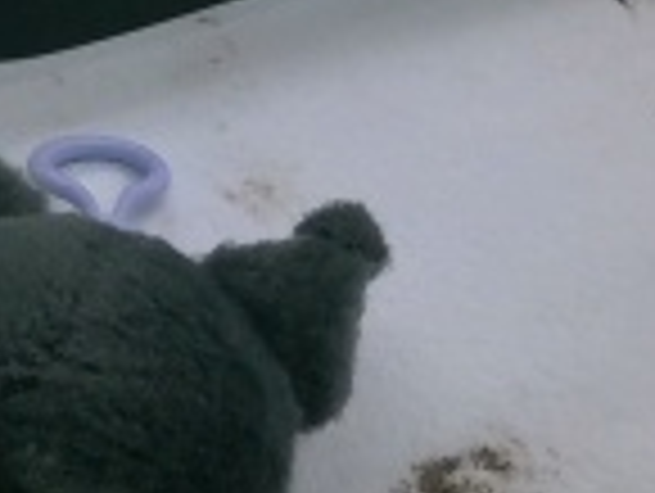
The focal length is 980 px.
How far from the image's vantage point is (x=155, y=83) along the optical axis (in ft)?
0.725

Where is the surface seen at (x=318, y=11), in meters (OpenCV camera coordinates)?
(-0.003, -0.060, 0.247)

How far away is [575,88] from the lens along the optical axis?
245mm

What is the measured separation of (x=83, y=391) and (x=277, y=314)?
4.3cm

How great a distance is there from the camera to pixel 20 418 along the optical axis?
10.9 cm

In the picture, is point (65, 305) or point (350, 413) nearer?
point (65, 305)

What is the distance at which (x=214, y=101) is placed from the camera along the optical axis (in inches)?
8.69

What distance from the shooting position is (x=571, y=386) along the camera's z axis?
0.190m

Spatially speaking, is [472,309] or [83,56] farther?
[83,56]

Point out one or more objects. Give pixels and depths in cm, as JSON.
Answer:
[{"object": "grey plush toy", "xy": [97, 400], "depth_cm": 11.3}]

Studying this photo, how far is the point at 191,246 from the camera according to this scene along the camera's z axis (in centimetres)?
19.5

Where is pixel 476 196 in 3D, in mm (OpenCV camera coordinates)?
(32, -11, 216)

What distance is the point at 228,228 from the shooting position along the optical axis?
0.199 m

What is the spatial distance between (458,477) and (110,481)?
0.080 metres

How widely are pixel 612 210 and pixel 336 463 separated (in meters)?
0.090

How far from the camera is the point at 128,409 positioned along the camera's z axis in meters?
0.114

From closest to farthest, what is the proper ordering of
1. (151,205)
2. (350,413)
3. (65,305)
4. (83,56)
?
1. (65,305)
2. (350,413)
3. (151,205)
4. (83,56)

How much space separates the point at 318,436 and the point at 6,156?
8.7cm
